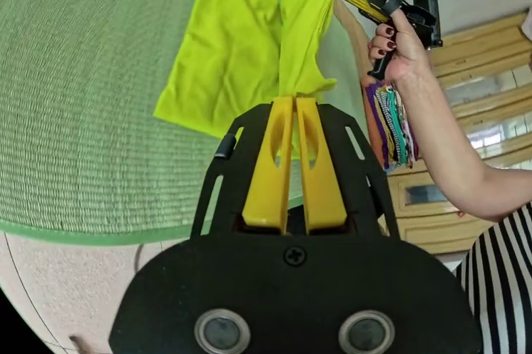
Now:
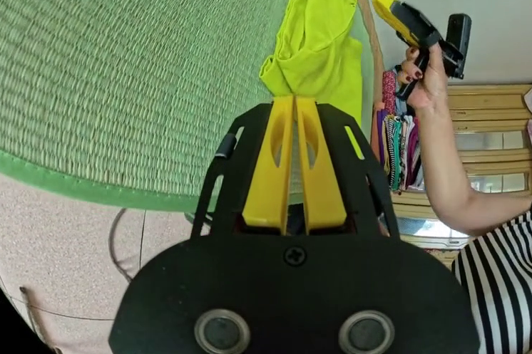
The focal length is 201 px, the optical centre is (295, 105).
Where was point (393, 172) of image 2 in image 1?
[397, 145]
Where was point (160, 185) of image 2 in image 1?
[91, 229]
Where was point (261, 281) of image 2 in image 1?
on the gripper
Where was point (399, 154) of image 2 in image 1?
[399, 126]
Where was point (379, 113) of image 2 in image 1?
[368, 89]
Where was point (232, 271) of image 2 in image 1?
on the gripper
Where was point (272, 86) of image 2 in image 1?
[174, 118]
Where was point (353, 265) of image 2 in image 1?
on the gripper
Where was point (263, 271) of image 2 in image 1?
on the gripper
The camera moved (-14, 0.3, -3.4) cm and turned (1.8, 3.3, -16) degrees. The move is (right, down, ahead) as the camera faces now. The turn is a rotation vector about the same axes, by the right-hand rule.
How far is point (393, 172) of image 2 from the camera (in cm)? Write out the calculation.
Match in image 1: (397, 145)
Lens distortion: too large to triangulate
Estimated depth ≈ 95.8 cm
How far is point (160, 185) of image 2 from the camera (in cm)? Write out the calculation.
Match in image 1: (91, 229)
Lens distortion: too large to triangulate
Estimated depth ≈ 13.4 cm
